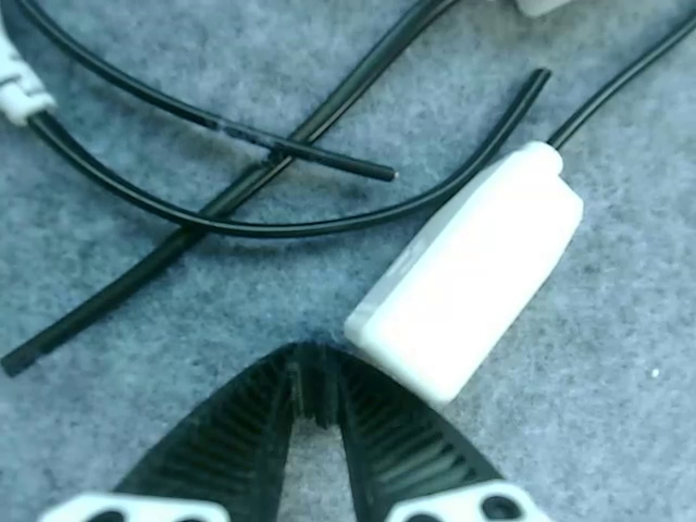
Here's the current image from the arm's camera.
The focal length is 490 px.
(1) What's the range from the camera to point (134, 357) (cm)? No need to be exact. Format: JSON
Solution: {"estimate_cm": 11}
(2) What is the distance between the camera and point (119, 433) (cm)? No need to be exact. Format: JSON
Solution: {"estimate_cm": 11}
(3) Along the viewing direction, how far away is point (635, 285) (cm)? No need to be exact. Format: JSON
Solution: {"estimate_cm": 12}
(4) Find the distance between point (157, 84) and the camera. I need it in cm. No need to be exact. Format: JSON
Solution: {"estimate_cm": 11}
(5) From this vantage point, how far off is point (67, 422) (cm)? No need to be exact. Format: JSON
Solution: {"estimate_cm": 11}
